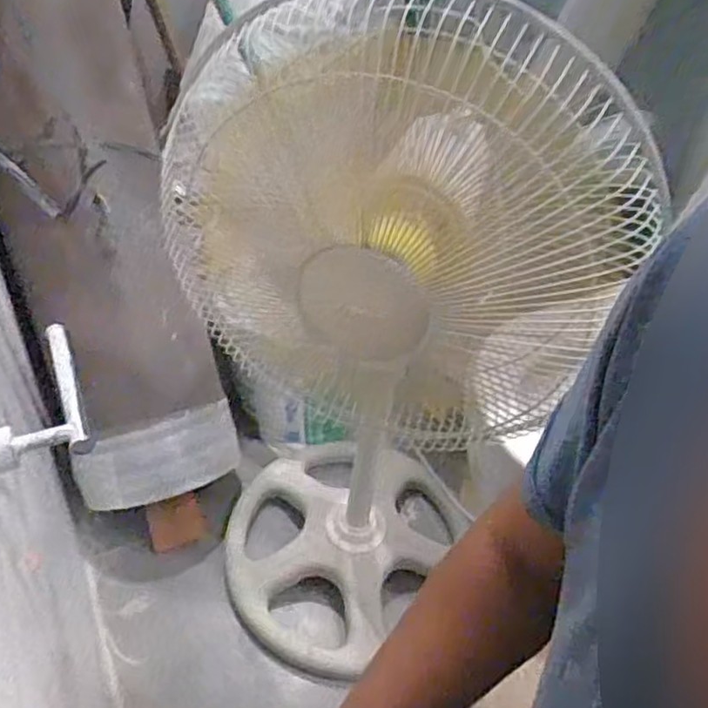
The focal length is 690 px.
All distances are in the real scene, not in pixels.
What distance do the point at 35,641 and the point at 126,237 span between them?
585 mm

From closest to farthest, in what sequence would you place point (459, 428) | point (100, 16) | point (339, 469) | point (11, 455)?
point (11, 455)
point (459, 428)
point (100, 16)
point (339, 469)

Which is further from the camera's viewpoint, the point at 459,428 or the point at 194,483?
the point at 194,483

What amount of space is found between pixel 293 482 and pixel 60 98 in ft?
2.268

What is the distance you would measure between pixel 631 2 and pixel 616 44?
6.6 cm

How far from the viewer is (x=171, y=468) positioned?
1050 millimetres

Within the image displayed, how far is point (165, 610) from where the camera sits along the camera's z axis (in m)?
1.054

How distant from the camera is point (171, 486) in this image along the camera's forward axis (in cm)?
105.1

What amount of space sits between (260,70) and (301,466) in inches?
33.87

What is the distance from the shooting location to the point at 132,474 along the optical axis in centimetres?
103.3

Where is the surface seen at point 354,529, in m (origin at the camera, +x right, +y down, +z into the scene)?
(0.001, 0.280, 1.091)

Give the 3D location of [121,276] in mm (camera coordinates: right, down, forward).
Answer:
(-356, -119, 1050)

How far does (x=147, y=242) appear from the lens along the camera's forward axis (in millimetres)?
1020

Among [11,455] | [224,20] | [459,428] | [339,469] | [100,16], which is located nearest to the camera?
[11,455]

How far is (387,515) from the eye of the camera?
1.186 meters

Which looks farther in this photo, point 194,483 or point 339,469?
point 339,469

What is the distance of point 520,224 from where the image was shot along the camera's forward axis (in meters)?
0.606

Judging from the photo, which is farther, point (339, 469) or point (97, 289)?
point (339, 469)

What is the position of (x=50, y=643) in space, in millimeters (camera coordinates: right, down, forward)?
(-287, 273, 638)

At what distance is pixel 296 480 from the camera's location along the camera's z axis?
3.915 ft

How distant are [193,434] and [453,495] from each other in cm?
46.6

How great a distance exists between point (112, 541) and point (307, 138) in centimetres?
86.3

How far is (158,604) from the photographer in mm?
1056
